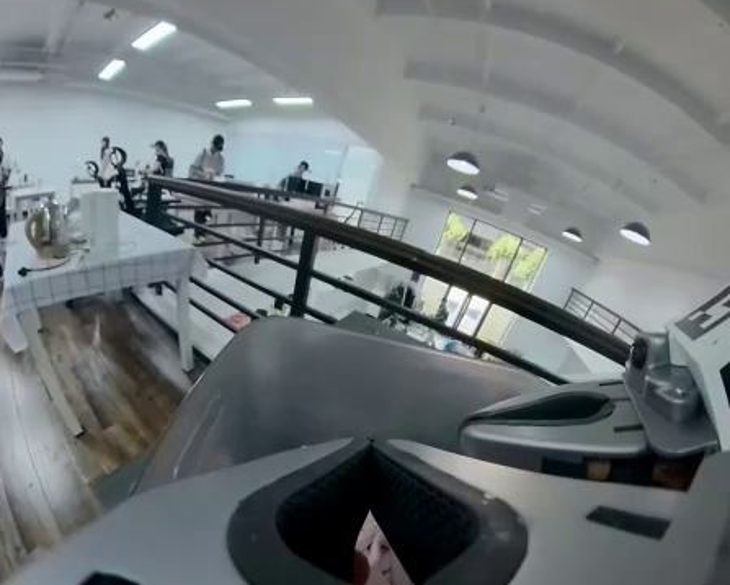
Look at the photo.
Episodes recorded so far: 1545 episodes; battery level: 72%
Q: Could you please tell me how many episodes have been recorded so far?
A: 1545 episodes
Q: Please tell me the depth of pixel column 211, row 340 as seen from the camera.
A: 149.0 centimetres
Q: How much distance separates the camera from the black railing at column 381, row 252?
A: 89.7 centimetres
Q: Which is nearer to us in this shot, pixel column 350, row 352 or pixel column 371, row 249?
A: Pixel column 350, row 352
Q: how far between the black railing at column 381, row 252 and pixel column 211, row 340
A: 133.3 centimetres
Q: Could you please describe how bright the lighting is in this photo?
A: Bright
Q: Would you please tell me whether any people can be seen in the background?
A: Yes, several people
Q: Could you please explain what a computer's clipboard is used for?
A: It temporarily holds copied or cut data so that it can be pasted elsewhere.
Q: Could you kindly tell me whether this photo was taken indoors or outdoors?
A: Indoors
